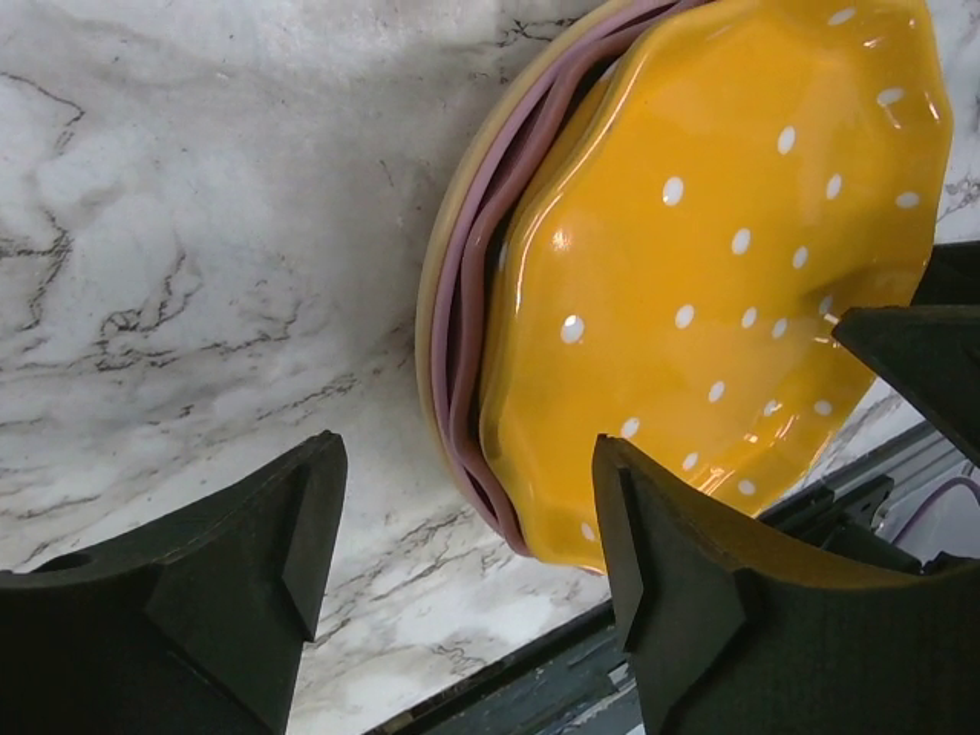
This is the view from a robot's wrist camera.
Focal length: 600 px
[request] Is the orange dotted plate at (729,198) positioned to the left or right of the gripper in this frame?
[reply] Right.
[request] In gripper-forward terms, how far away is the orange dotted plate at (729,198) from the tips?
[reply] 7.4cm.
